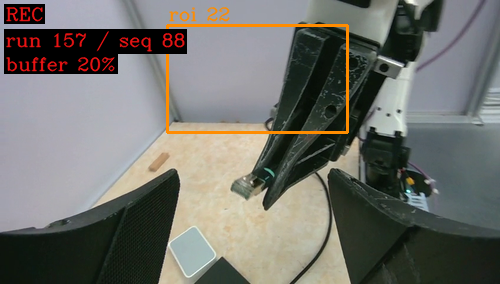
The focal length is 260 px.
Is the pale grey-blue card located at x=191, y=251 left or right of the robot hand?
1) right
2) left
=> 2)
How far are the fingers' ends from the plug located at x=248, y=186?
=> 0.3 in
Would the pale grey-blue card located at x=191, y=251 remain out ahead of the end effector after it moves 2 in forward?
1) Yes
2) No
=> 1)
